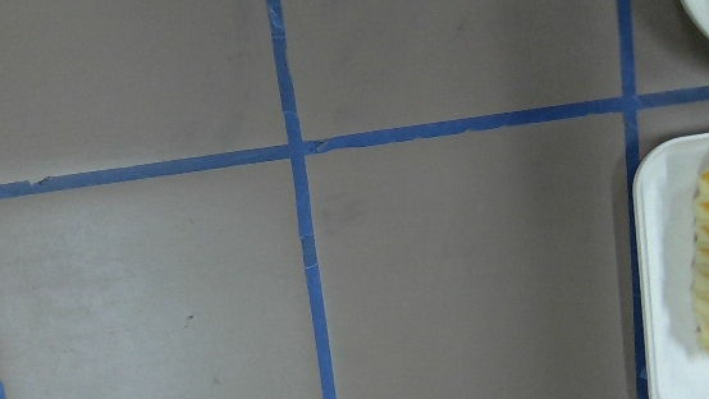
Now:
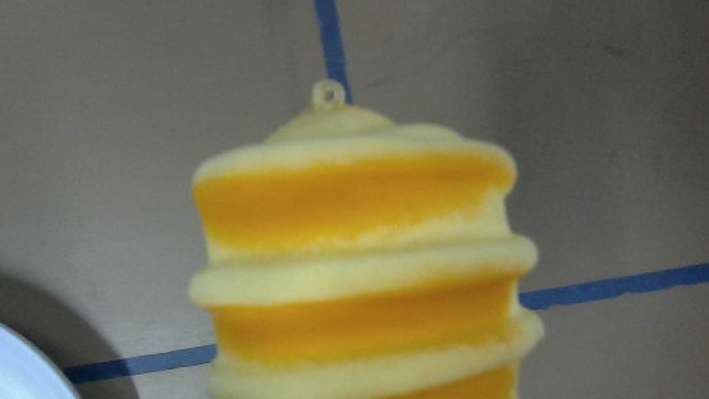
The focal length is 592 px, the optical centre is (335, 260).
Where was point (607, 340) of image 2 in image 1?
[454, 166]
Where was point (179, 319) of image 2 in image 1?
[143, 141]
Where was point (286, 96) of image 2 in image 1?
out of view
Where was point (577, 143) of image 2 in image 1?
[432, 19]
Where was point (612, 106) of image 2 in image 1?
out of view
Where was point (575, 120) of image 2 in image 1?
[430, 3]
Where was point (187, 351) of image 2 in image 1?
[148, 166]
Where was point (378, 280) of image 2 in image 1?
out of view
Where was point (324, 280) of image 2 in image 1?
out of view
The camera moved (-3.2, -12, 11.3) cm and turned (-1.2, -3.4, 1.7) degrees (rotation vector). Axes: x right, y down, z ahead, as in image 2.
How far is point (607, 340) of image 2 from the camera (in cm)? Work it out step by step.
In image 1: (454, 166)
Lens distortion: small
With the camera's turn undone = (454, 166) rotated by (1.2, 3.4, -1.7) degrees = (488, 148)
Parallax in y = 148 - 340 = -192 px
Pixels from centre = 148 - 260 = -112 px
Depth = (focal length * move down - pixels from centre * move ahead) / parallax = (592 * (-12) - (-112) * 11.3) / (-192) = (-7104 - (-1265.6)) / (-192) = -5838.4 / (-192) = 30.4 cm
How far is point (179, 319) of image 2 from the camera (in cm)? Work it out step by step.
In image 1: (143, 141)
Lens distortion: small
With the camera's turn undone = (143, 141) rotated by (1.2, 3.4, -1.7) degrees = (177, 135)
Parallax in y = 135 - 319 = -184 px
Pixels from centre = 135 - 260 = -125 px
Depth = (focal length * move down - pixels from centre * move ahead) / parallax = (592 * (-12) - (-125) * 11.3) / (-184) = (-7104 - (-1412.5)) / (-184) = -5691.5 / (-184) = 30.9 cm
